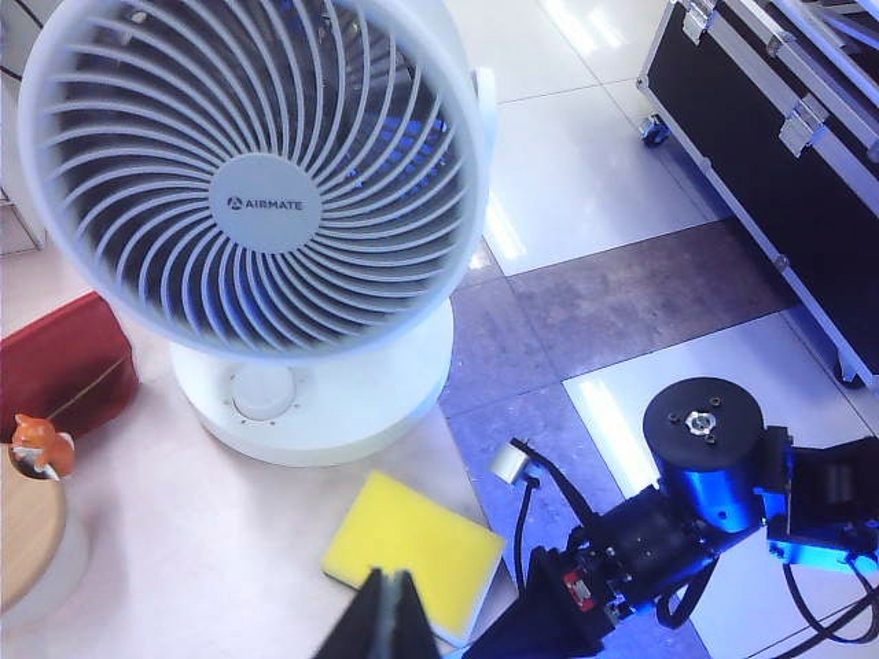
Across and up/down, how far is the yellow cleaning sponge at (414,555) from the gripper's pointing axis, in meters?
The gripper should go 0.016 meters left and 0.235 meters down.
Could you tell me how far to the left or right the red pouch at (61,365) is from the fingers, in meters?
My estimate is 0.249 meters left.
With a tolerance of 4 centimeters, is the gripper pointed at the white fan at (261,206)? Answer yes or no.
no
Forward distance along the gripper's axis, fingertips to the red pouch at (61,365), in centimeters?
28.1 centimeters in the pointing direction.
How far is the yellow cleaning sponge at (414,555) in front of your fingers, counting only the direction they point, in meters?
About 0.211 meters along the axis.
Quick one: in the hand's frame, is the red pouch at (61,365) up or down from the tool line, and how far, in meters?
The up/down offset of the red pouch at (61,365) from the tool axis, in the end effector's frame, is 0.139 meters down.
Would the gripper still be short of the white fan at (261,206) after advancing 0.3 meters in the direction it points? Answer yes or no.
no
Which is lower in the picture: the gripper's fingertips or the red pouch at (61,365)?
In the picture, the gripper's fingertips appear lower than the red pouch at (61,365).
